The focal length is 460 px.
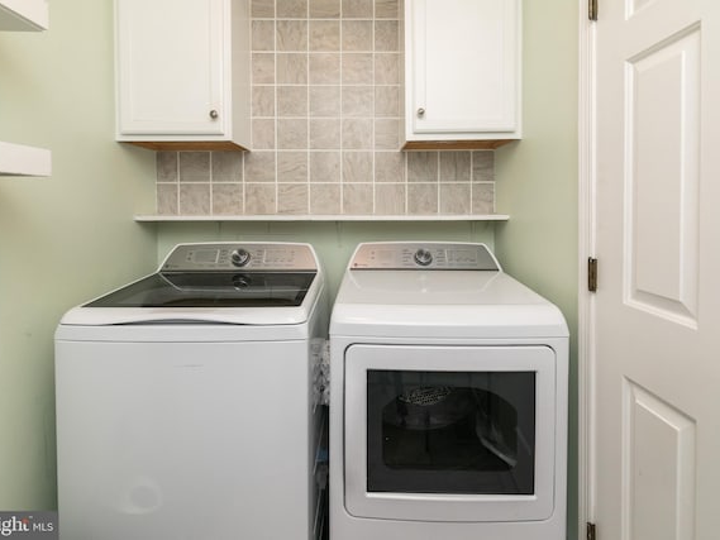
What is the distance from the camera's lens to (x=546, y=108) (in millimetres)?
1534

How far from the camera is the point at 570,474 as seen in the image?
4.59 feet

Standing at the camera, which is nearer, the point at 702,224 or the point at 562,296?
the point at 702,224

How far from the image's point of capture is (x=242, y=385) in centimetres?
120

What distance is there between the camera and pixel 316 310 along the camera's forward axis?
149cm

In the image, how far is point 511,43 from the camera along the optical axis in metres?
1.72

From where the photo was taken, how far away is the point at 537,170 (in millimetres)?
1627

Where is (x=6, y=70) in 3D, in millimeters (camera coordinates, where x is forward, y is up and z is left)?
(1243, 521, 920)

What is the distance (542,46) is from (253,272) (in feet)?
4.42

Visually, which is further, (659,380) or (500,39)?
(500,39)

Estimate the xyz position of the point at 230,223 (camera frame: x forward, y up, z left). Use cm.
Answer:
(219, 22, 60)

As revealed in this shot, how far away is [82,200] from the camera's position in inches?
61.6

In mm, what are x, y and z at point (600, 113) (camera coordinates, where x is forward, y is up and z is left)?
(1201, 414, -634)

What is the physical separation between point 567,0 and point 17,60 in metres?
1.57

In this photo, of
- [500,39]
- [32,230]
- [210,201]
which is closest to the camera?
[32,230]

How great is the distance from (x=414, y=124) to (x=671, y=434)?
1.30 metres

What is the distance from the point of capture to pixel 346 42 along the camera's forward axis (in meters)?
2.11

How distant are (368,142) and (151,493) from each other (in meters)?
1.60

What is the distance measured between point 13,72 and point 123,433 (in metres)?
0.99

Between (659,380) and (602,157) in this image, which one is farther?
(602,157)

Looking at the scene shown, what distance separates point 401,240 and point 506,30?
939 mm

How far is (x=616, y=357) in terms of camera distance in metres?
1.15

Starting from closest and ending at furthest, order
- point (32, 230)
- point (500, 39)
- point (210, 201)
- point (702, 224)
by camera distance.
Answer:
1. point (702, 224)
2. point (32, 230)
3. point (500, 39)
4. point (210, 201)
